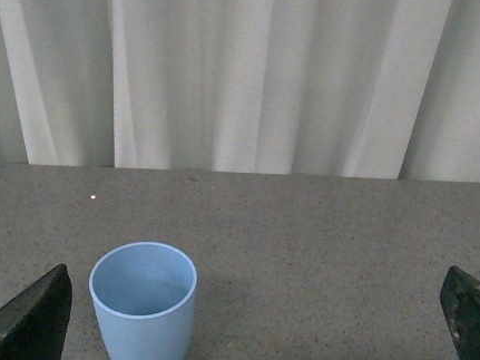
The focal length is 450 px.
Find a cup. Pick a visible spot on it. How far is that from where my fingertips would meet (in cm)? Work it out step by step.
Where the fingertips would meet: at (249, 281), depth ≈ 10.2 cm
Cup: at (143, 282), depth ≈ 38.6 cm
Forward = object depth − fingertip depth = 38.6 − 10.2 = 28.4 cm
Right of the fingertips ≈ -6.8 cm
Down from the fingertips ≈ 6.0 cm
Straight-line distance = √(forward² + right² + down²) = √(28.4² + (-6.8)² + 6.0²) = 29.8 cm
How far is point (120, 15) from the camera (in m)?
0.54
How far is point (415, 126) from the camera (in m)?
0.64
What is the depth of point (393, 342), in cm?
41.1
